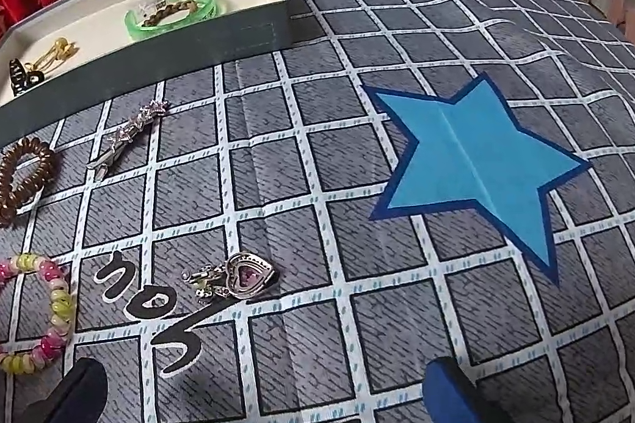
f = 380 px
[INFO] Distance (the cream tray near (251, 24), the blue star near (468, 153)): 0.146 metres.
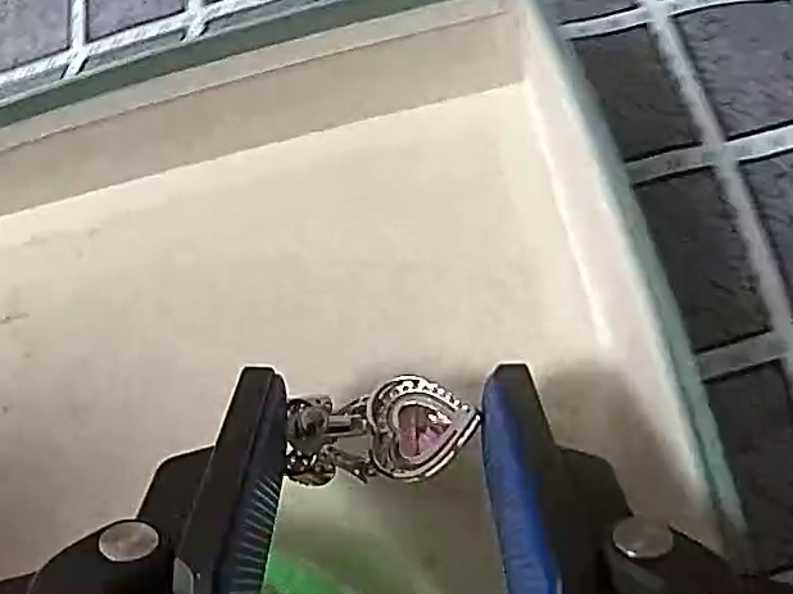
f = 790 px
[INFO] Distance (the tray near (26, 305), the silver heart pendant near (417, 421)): 0.097 metres.
